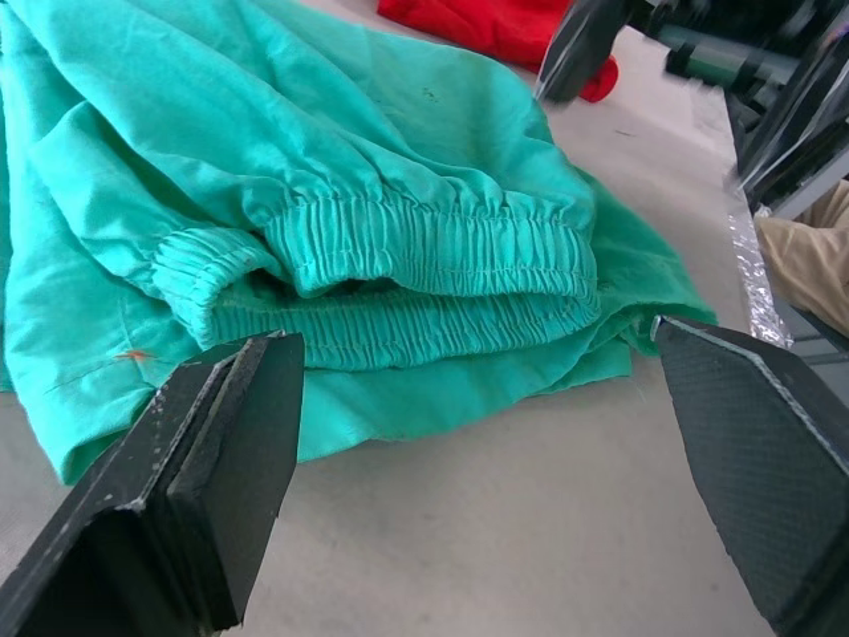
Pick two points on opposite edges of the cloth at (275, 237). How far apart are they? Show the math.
True size ≈ 21.4 cm
Endpoints: (11, 241), (653, 233)
Size in the image = √((653 - 11)² + (241 - 233)²) = 642 px
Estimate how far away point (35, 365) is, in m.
0.111
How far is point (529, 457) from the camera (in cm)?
16.4
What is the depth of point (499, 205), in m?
0.152
